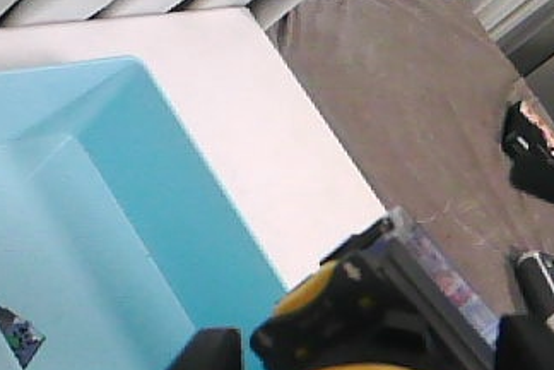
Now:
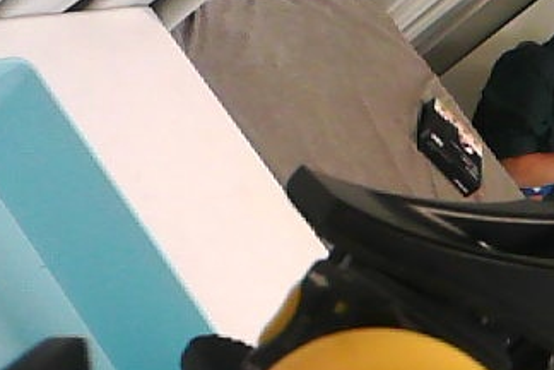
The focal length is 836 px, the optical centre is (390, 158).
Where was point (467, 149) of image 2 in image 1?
[553, 153]
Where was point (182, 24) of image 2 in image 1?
[276, 25]
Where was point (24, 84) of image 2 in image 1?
[136, 81]
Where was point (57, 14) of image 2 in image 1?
[161, 14]
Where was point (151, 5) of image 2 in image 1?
[248, 6]
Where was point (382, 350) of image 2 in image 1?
moved
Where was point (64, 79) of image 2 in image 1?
[168, 77]
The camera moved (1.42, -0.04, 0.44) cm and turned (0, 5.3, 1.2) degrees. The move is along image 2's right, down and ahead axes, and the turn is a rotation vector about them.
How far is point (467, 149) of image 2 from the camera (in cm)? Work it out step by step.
Match in image 1: (553, 153)
Lens distortion: small
With the camera's turn undone = (553, 153) rotated by (0, -5.3, -1.2) degrees = (474, 151)
Shift in x = 474 − 467 = 7 px, too small to triangulate
Depth ≈ 162.9 cm
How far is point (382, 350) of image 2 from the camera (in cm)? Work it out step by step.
Match in image 1: it moved, so can't triangulate
Depth ≈ 9.8 cm
